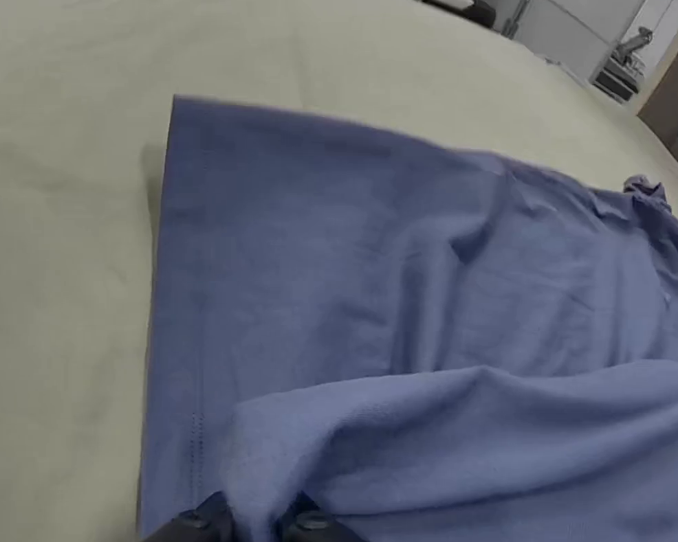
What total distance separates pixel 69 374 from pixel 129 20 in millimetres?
351

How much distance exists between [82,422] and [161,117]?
0.592 ft

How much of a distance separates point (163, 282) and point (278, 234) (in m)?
0.06

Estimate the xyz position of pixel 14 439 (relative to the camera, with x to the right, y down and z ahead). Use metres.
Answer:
(-0.107, 0.055, 0.091)

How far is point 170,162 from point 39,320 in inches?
3.90

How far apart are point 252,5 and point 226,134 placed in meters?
0.30

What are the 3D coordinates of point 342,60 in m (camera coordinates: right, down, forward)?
(0.011, -0.191, 0.328)

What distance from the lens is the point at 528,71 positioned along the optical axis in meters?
0.60

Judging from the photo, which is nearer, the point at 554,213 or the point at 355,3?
the point at 554,213

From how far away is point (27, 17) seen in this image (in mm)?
278

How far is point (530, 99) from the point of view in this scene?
0.47m

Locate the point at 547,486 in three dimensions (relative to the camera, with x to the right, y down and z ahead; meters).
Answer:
(0.103, 0.095, 0.151)

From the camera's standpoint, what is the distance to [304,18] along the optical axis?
0.39m

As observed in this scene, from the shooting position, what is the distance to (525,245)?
25.4 cm

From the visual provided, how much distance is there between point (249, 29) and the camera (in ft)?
1.07

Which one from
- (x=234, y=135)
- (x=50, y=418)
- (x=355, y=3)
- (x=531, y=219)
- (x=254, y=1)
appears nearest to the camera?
(x=50, y=418)

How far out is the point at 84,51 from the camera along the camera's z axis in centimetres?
24.2

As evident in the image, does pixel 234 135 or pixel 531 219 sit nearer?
pixel 234 135

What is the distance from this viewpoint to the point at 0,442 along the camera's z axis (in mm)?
88

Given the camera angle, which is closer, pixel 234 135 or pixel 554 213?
pixel 234 135

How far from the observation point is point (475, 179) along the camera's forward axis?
25.2 centimetres

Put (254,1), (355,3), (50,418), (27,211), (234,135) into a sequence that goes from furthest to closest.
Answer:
(355,3) → (254,1) → (234,135) → (27,211) → (50,418)

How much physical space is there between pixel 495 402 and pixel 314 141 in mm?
161
